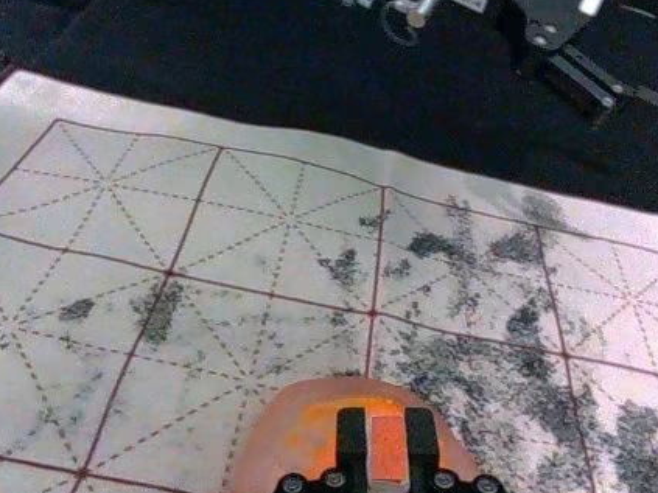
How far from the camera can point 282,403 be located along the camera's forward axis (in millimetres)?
241

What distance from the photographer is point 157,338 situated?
267mm

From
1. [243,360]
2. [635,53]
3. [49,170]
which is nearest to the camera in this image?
[243,360]

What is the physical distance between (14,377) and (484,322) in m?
0.210

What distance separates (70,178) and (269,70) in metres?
0.174

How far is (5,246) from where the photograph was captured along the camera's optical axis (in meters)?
0.287

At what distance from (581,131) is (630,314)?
19.3 cm

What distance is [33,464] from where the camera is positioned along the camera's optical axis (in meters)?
0.221

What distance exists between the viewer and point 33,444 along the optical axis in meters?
0.226

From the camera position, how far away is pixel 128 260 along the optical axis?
0.294 metres

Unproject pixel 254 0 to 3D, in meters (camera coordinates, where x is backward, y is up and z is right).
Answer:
(-0.525, 0.212, -0.064)

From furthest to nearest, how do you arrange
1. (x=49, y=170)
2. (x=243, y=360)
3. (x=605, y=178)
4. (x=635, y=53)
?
(x=635, y=53), (x=605, y=178), (x=49, y=170), (x=243, y=360)

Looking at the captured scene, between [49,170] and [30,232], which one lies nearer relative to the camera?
[30,232]

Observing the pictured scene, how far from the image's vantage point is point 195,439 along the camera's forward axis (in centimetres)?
23.7

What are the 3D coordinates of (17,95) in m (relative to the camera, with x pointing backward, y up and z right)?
(-0.371, 0.091, -0.186)

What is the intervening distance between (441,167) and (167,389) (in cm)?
23.0

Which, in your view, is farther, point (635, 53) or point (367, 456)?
point (635, 53)

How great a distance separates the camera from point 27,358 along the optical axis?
0.249 m

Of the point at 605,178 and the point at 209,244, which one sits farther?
the point at 605,178

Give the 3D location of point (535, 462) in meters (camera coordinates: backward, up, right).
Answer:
(-0.255, -0.091, 0.087)

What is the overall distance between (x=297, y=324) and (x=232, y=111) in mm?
174

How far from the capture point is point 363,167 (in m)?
0.379

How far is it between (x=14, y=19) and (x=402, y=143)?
66.7cm
